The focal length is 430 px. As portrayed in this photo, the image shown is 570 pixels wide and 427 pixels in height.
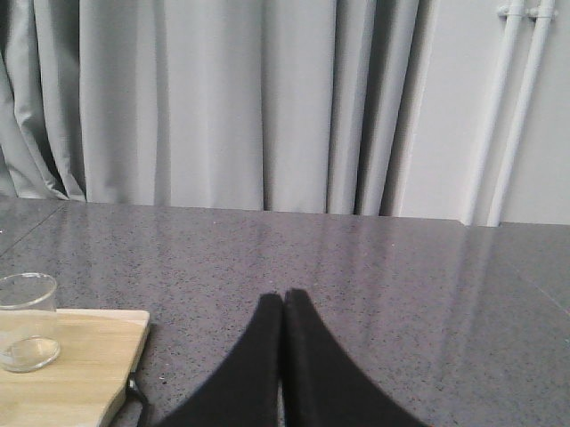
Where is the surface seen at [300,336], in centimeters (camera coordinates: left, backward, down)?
(-0.3, -8.9, 2.7)

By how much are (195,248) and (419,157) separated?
1.339ft

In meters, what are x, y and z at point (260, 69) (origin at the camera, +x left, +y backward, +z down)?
(0.044, -0.695, -0.214)

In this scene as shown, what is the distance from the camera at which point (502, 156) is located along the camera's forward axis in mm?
745

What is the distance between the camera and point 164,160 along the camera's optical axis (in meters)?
0.750

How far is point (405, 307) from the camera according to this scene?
497 mm

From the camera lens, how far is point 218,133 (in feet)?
2.328

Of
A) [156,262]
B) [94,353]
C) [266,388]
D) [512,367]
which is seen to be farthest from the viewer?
[156,262]

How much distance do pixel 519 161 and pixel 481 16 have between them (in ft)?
0.821

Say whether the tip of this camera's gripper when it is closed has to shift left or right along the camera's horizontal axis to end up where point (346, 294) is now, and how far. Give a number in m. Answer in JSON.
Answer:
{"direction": "right", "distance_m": 0.067}

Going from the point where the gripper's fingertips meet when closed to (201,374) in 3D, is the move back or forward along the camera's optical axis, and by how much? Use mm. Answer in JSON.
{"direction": "forward", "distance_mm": 255}

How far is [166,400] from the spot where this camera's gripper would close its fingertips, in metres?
0.274

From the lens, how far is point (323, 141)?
724mm

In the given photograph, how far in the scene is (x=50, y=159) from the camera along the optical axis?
0.707m

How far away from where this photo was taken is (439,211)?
786mm

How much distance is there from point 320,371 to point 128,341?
0.345 metres

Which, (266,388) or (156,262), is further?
(156,262)

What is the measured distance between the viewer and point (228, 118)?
702 millimetres

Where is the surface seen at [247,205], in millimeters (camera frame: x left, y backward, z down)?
(72, -758, 2)

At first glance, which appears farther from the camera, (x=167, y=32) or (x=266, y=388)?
(x=167, y=32)

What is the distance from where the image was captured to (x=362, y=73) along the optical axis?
696 mm

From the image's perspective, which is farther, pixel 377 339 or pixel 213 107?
pixel 213 107

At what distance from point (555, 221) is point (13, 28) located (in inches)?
37.02

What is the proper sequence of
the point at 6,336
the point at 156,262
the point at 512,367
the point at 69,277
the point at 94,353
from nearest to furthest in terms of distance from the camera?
1. the point at 6,336
2. the point at 94,353
3. the point at 512,367
4. the point at 69,277
5. the point at 156,262

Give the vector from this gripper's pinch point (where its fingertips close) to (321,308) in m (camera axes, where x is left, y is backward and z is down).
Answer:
(-0.036, -0.364, 0.083)

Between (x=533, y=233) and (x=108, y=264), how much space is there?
67.6cm

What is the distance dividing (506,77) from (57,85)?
69.2cm
